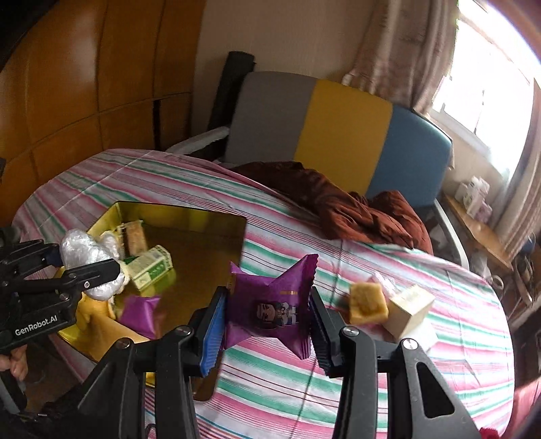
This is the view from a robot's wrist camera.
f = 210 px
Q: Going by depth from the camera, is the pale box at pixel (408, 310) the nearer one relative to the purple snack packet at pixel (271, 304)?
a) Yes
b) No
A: b) No
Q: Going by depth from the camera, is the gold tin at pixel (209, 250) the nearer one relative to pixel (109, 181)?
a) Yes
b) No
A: a) Yes
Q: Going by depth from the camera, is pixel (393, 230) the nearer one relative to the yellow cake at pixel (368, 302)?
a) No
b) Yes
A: a) No
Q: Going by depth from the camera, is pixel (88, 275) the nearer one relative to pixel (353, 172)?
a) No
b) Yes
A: b) Yes
